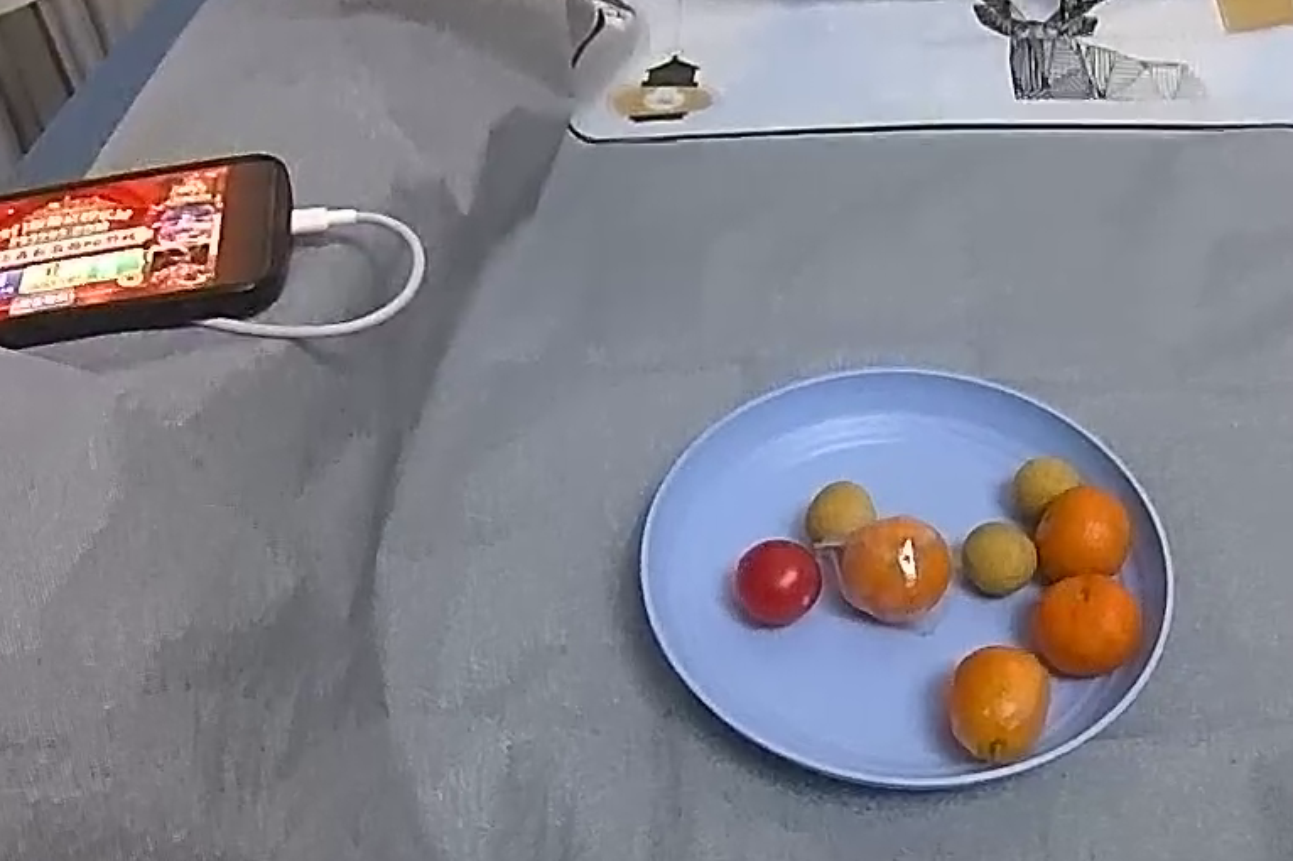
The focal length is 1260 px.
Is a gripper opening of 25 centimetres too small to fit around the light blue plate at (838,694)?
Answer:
no
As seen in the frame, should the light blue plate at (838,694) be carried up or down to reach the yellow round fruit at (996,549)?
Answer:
up
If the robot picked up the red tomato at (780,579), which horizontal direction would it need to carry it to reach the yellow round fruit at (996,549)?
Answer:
right
